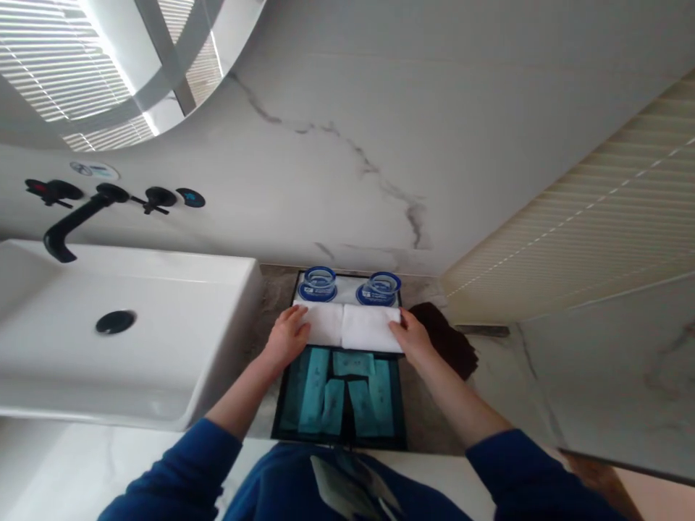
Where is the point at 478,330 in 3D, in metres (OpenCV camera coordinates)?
(0.819, 0.592, 1.566)

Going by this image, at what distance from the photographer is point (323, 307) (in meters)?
0.48

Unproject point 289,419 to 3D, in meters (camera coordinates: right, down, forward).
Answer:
(-0.110, 0.398, 0.417)

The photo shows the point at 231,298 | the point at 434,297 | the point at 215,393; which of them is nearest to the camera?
the point at 215,393

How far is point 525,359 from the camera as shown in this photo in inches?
58.68

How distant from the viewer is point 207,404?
316 mm

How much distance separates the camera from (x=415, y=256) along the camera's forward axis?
0.67m

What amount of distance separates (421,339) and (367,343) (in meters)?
0.10

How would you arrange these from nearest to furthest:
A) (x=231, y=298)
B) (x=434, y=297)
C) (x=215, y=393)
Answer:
(x=215, y=393) → (x=231, y=298) → (x=434, y=297)

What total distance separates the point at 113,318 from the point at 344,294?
556 mm

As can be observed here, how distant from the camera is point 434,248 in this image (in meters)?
0.63

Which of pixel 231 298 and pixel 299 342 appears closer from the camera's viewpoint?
pixel 299 342

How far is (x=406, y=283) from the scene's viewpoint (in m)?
0.75

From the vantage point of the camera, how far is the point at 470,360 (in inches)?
22.02

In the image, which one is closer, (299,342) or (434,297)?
(299,342)

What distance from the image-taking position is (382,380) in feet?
1.63

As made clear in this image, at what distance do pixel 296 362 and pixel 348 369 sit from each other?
0.11 metres

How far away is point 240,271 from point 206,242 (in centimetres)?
14.6

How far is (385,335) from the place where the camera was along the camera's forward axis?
1.479 feet

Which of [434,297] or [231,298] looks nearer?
[231,298]

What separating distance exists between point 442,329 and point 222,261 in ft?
1.89

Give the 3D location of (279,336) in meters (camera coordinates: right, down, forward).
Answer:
(-0.113, 0.167, 0.366)

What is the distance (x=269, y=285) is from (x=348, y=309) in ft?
0.92
